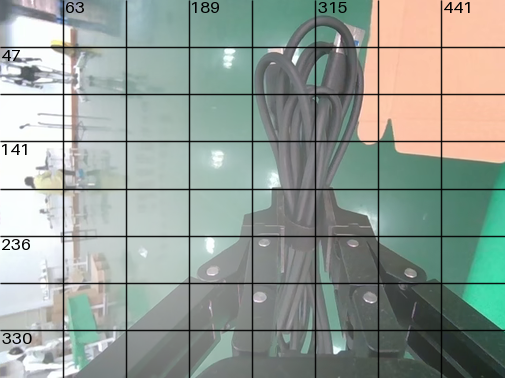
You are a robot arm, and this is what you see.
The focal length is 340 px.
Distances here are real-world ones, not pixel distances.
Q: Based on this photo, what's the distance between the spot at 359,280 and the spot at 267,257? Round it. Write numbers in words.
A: Three centimetres.
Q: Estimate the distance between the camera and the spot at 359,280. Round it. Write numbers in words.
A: Ten centimetres.
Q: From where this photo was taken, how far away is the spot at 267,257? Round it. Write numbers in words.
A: Eleven centimetres.
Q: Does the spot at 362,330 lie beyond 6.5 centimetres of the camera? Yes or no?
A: Yes.
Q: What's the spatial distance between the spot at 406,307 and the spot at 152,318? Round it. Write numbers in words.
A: Seven centimetres.
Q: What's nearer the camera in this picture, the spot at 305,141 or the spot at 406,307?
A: The spot at 406,307.
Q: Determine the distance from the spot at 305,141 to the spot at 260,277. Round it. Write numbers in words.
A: Seven centimetres.
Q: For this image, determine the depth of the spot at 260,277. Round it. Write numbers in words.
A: Ten centimetres.
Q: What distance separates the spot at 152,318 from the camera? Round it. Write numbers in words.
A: Nine centimetres.
